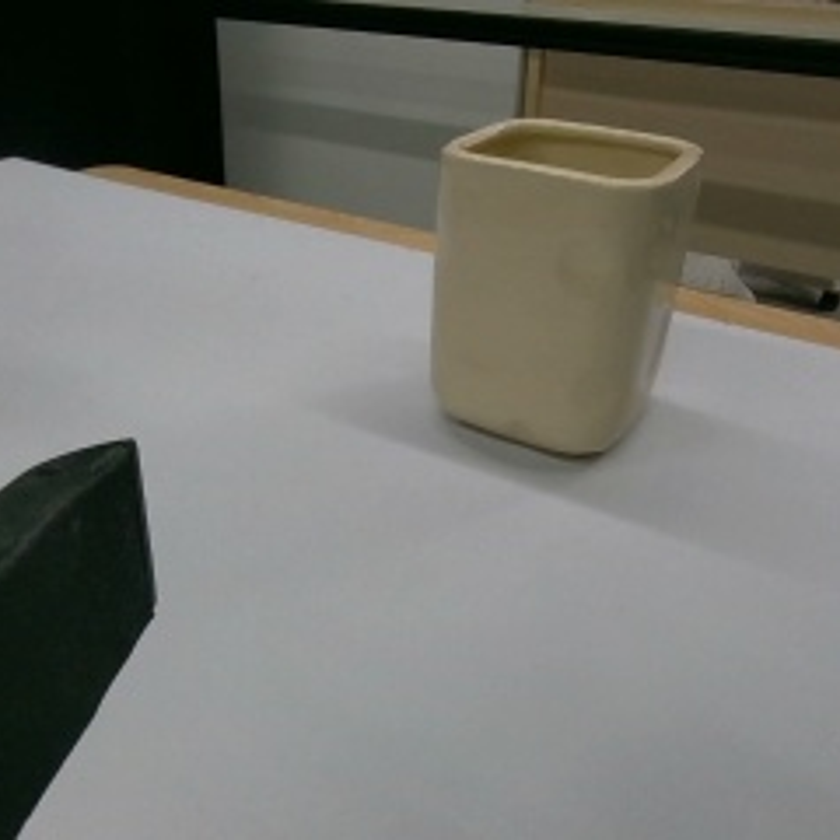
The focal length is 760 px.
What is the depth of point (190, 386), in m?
0.332
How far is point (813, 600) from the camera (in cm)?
23.3
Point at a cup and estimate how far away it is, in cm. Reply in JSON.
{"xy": [565, 194], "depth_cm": 23.9}
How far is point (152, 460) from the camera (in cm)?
28.3
